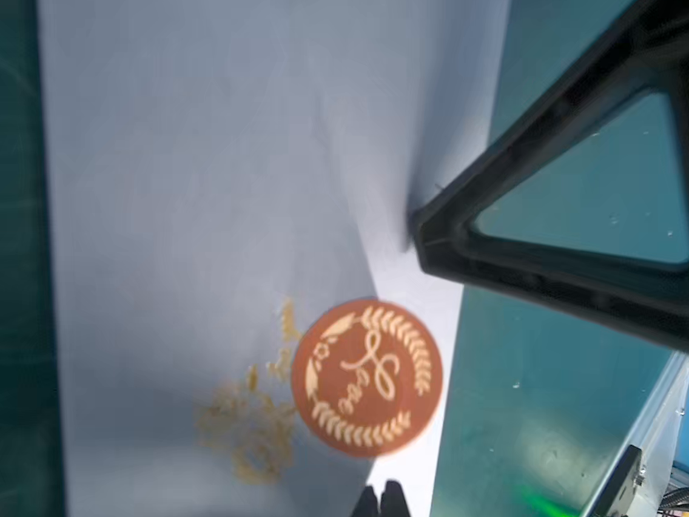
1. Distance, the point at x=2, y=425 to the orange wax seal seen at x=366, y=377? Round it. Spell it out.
seven centimetres
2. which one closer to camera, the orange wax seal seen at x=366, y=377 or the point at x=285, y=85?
the point at x=285, y=85
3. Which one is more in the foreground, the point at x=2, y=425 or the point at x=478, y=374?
the point at x=2, y=425
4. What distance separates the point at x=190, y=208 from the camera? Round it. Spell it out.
eight centimetres
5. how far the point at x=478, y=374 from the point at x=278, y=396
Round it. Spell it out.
nine centimetres
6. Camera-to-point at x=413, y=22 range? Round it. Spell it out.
ten centimetres
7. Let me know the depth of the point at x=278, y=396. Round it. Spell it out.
ten centimetres
